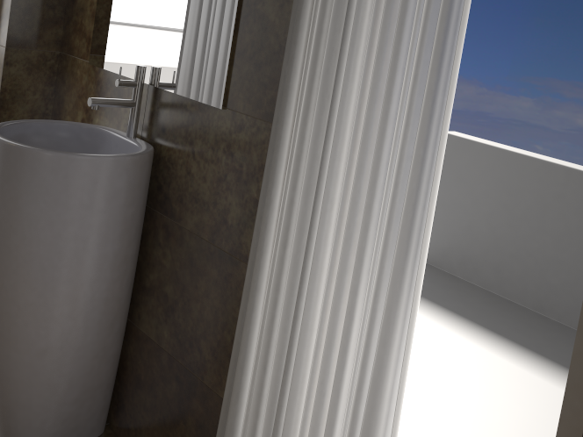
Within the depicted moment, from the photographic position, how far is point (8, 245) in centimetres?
199

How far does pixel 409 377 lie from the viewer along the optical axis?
10.6 ft

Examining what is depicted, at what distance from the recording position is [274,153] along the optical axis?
1.75 meters

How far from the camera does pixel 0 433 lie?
225cm

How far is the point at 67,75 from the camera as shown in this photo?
2625 mm

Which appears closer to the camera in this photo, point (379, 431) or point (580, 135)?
point (379, 431)

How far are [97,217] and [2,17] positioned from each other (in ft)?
3.35

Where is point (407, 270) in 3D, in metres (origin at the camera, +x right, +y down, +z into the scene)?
(0.22, 0.10, 1.51)

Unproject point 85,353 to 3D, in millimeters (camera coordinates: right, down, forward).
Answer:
(-564, 361, 2158)

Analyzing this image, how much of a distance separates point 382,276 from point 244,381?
1.68ft

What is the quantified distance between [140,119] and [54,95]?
0.61m

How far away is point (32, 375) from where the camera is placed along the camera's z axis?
2.12 metres

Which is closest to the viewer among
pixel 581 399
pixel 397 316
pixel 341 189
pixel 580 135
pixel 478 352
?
pixel 581 399

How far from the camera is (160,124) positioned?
2.19 metres

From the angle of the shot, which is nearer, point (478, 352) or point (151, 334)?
point (151, 334)

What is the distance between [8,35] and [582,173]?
2.89 metres

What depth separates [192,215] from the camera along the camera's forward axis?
2.09 metres

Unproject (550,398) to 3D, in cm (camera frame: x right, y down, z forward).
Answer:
(103, 70, 328)

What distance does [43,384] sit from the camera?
7.02 ft

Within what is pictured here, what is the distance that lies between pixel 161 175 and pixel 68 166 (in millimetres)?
335

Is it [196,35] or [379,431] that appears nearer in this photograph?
[379,431]

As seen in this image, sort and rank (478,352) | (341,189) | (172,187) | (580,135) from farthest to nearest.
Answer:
1. (580,135)
2. (478,352)
3. (172,187)
4. (341,189)

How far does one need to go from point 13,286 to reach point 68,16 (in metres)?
1.07
